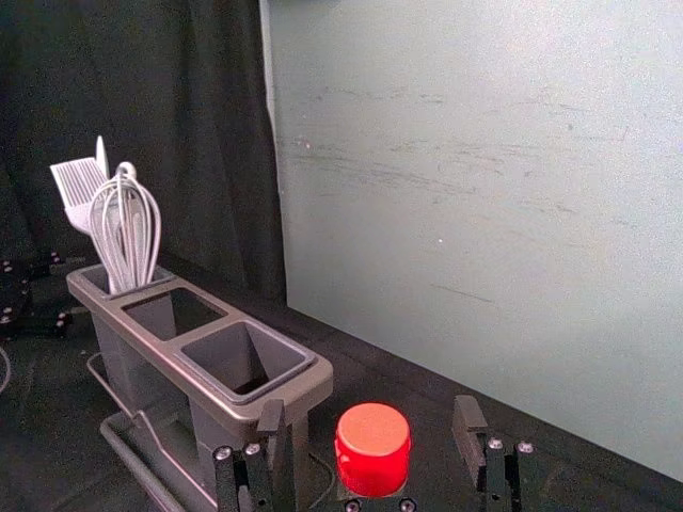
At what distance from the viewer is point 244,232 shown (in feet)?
3.255

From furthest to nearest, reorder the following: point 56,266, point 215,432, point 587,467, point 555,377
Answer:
point 555,377 > point 56,266 > point 587,467 > point 215,432

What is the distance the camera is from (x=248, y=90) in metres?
0.882

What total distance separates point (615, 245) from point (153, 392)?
603mm

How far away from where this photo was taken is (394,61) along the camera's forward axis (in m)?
0.716

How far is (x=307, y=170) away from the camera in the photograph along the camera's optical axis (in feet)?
3.013

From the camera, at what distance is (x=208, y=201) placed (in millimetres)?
948

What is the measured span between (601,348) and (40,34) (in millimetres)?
1026

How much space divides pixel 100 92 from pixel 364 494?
84.8 cm

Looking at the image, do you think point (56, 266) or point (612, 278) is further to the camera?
point (612, 278)

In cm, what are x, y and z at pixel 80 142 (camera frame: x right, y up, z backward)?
(-48.3, 21.3, -77.3)

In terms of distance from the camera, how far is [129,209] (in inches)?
11.49

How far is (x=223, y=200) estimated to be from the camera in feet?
3.159

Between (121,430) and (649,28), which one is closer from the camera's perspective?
(121,430)

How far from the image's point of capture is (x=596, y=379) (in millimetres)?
655

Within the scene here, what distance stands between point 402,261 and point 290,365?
2.013 ft

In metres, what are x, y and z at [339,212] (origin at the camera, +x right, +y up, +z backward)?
(-0.002, 0.094, -0.895)

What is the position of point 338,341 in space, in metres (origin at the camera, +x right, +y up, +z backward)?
(-0.002, -0.105, -0.522)

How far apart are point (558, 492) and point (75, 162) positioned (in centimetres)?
44.1

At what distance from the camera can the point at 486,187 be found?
0.679 metres

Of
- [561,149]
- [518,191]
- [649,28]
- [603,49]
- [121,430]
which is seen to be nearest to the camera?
[121,430]

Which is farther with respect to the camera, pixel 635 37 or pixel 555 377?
pixel 555 377

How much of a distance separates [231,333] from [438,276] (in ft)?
1.929
